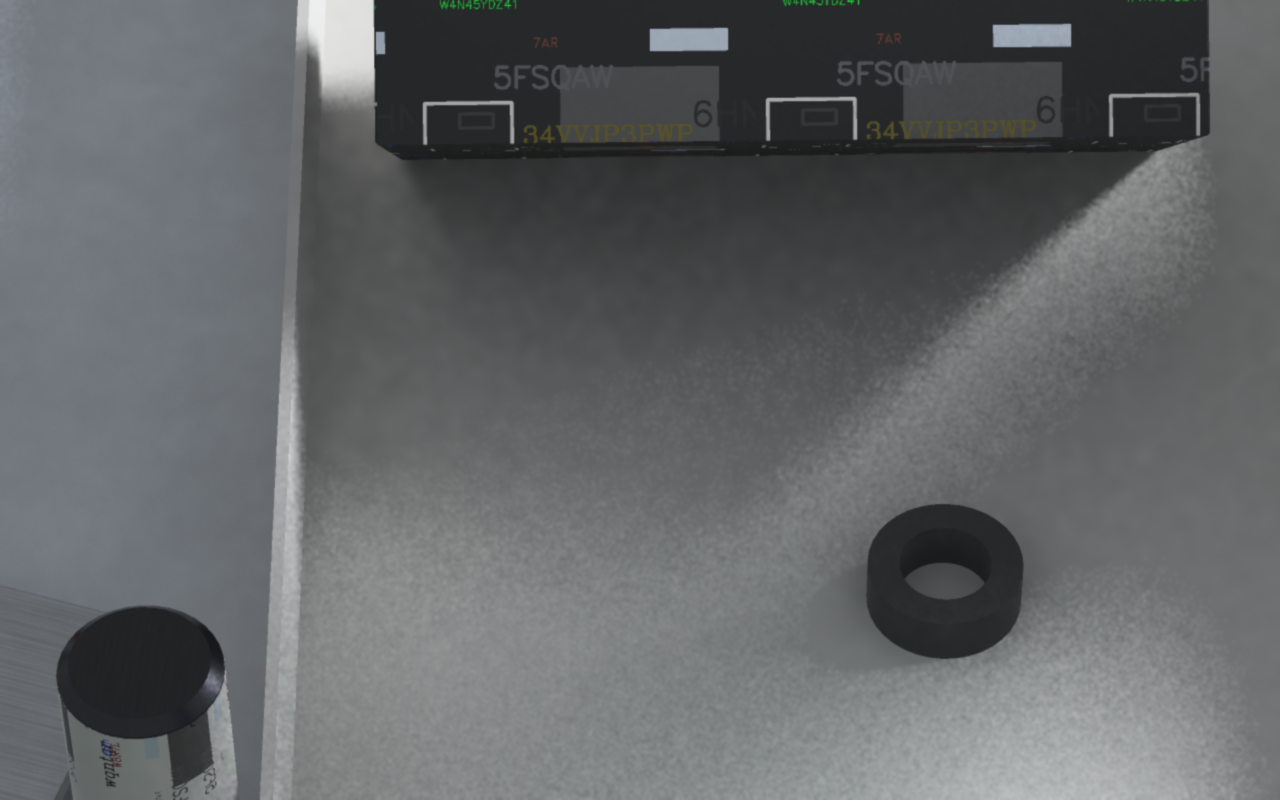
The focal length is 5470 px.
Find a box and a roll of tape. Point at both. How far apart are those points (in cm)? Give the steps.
Box: pixel (787, 77), depth ≈ 185.6 cm
Roll of tape: pixel (944, 617), depth ≈ 187.2 cm
Gap across the image ≈ 19.2 cm
Depth gap = 187.2 − 185.6 = 1.6 cm
Distance = √(gap across the image² + depth gap²) = √(19.2² + 1.6²) = 19.3 cm
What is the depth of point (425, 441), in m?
1.952
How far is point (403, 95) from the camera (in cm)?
185.6
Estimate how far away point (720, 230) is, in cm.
201.8
